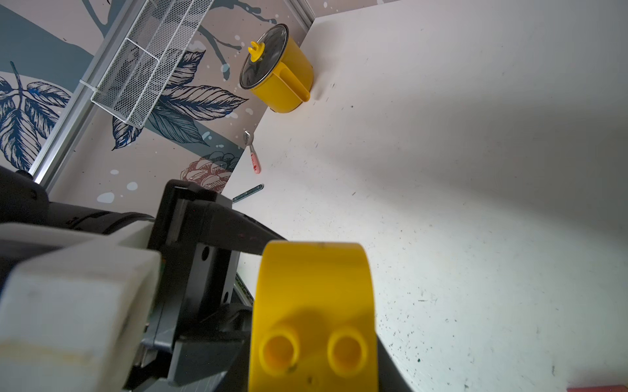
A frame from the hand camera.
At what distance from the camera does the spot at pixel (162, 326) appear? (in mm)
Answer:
111
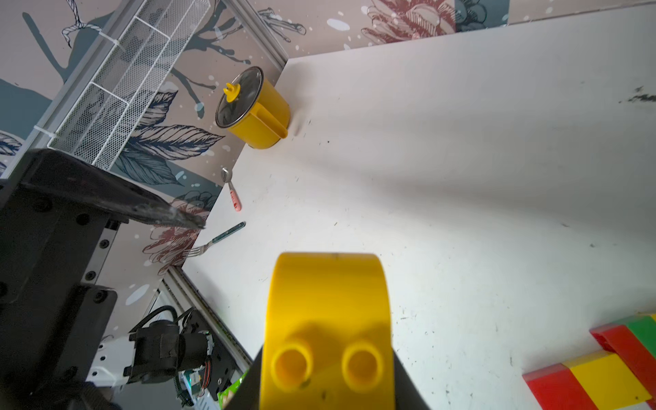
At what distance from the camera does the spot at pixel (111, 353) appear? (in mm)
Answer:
363
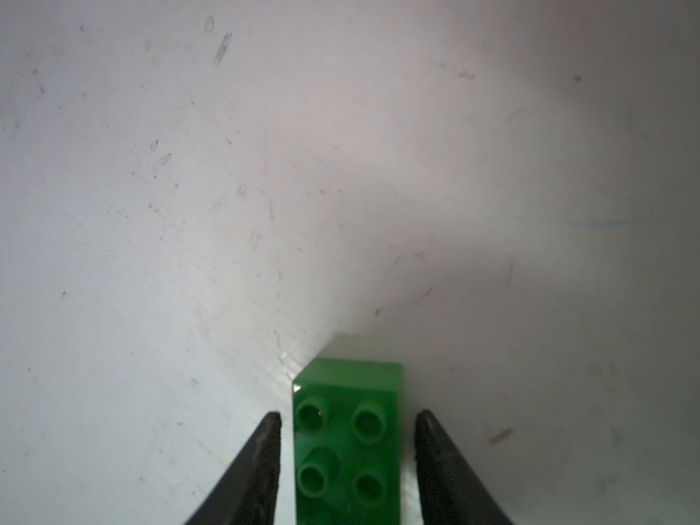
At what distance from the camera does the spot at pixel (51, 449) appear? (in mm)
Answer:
137
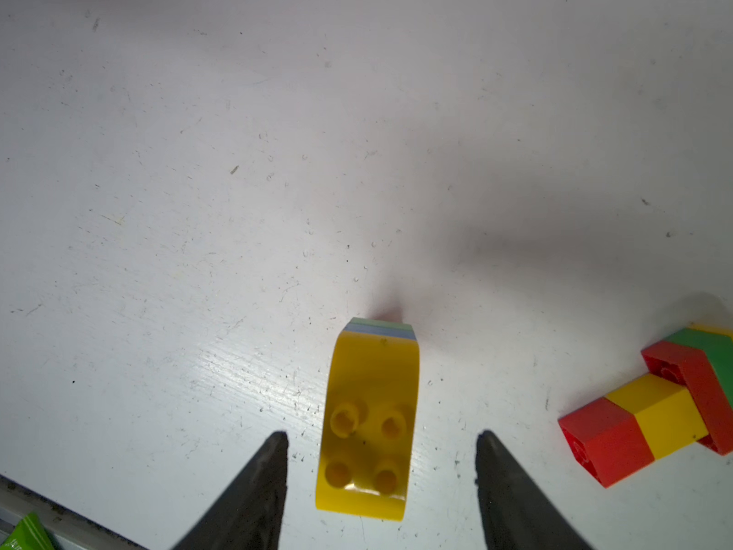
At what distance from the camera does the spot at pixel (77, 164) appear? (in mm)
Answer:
259
